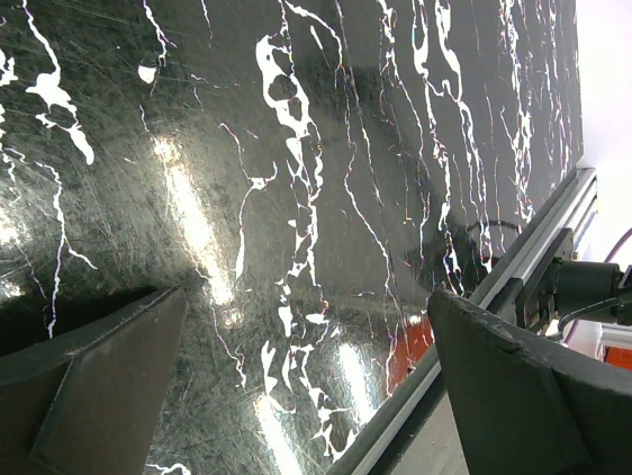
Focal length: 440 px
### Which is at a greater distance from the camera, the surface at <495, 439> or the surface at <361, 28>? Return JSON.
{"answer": "surface at <361, 28>"}

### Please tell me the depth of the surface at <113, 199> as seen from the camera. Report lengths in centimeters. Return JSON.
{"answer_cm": 13.6}

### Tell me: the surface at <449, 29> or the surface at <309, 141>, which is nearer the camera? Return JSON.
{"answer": "surface at <309, 141>"}

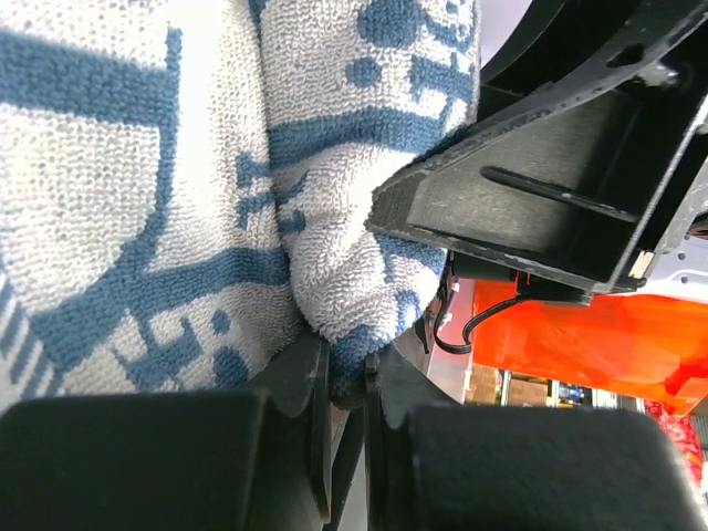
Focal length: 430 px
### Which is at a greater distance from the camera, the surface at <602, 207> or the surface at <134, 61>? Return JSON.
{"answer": "surface at <602, 207>"}

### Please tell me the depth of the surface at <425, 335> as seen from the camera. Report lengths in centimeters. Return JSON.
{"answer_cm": 35.2}

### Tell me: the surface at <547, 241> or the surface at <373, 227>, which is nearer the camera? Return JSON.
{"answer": "surface at <373, 227>"}

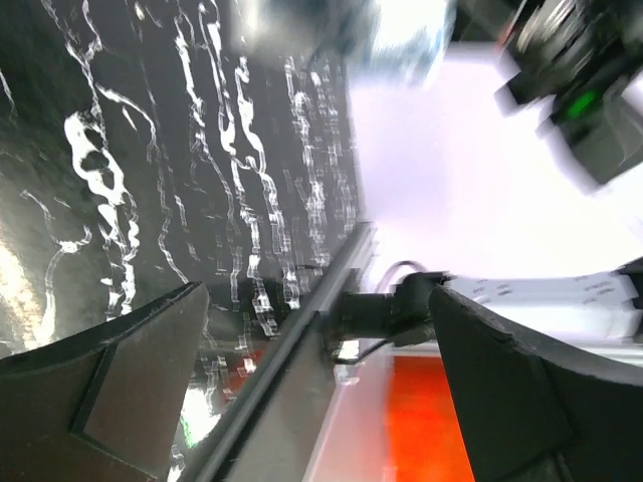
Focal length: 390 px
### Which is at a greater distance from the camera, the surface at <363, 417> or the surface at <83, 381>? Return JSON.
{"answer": "surface at <363, 417>"}

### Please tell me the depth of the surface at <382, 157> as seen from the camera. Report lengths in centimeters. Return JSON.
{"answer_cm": 76.8}

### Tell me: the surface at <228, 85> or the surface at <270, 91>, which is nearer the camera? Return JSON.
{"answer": "surface at <228, 85>"}

